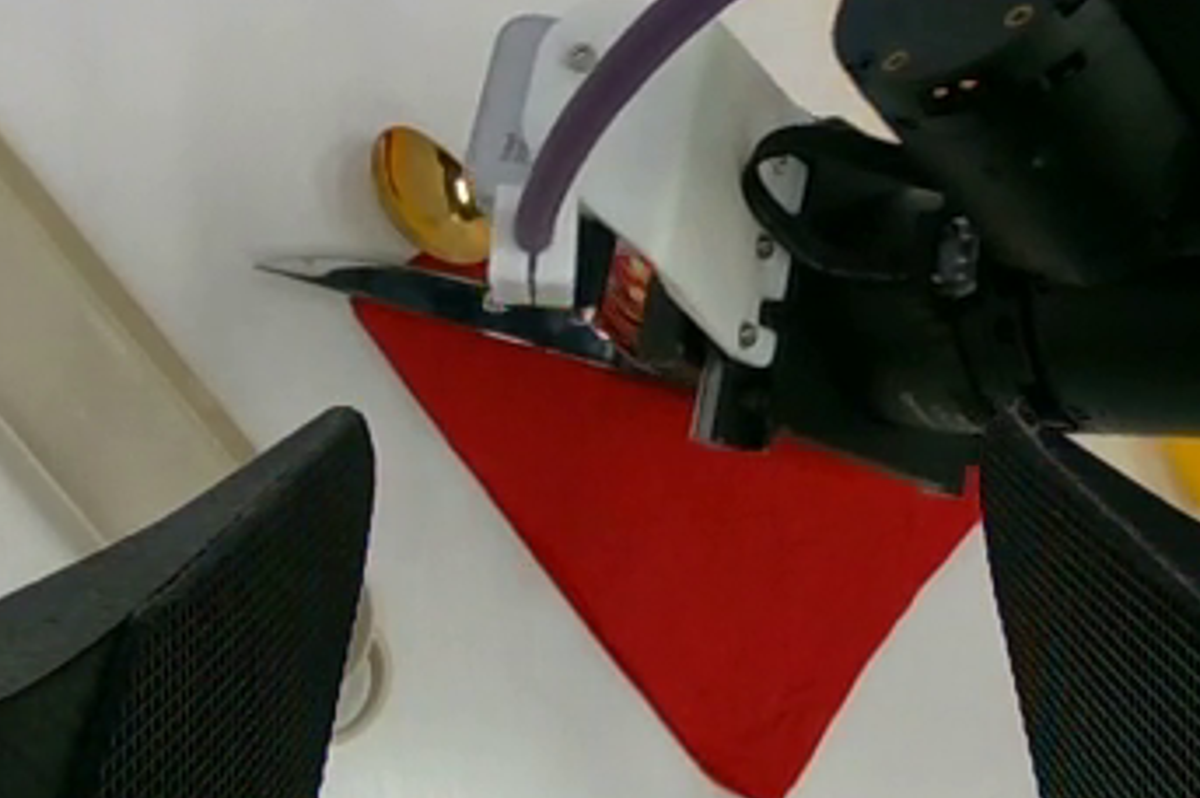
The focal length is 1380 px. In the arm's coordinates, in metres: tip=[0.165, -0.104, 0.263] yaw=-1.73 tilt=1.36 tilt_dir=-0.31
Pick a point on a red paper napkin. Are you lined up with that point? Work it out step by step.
Red paper napkin: at (743, 582)
Spot straight below the gripper: (118, 722)
Gap right in the image ≈ 0.189 m
Gap up in the image ≈ 0.059 m
Image right, in the arm's axes = (cos(yaw), sin(yaw)) = (cos(-1.73), sin(-1.73)) = (-0.159, -0.987)
Image up, in the arm's axes = (-sin(yaw), cos(yaw)) = (0.987, -0.159)
Move = gap right × image right + gap up × image up = 0.189 × (-0.159, -0.987) + 0.059 × (0.987, -0.159) = (0.028, -0.196) m
New position = tip + move = (0.165, -0.104) + (0.028, -0.196) = (0.193, -0.300) m
Length of the move = √(0.028² + (-0.196)²) = 0.198 m
Lined up (within 0.02 m)? 0.198 ≥ 0.02, so no
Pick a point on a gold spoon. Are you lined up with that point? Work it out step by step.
Gold spoon: at (425, 187)
Spot straight below the gripper: (118, 722)
Gap right in the image ≈ 0.057 m
Gap up in the image ≈ 0.157 m
Image right, in the arm's axes = (cos(yaw), sin(yaw)) = (cos(-1.73), sin(-1.73)) = (-0.159, -0.987)
Image up, in the arm's axes = (-sin(yaw), cos(yaw)) = (0.987, -0.159)
Move = gap right × image right + gap up × image up = 0.057 × (-0.159, -0.987) + 0.157 × (0.987, -0.159) = (0.146, -0.081) m
New position = tip + move = (0.165, -0.104) + (0.146, -0.081) = (0.311, -0.185) m
Length of the move = √(0.146² + (-0.081)²) = 0.167 m
Lined up (within 0.02 m)? 0.167 ≥ 0.02, so no
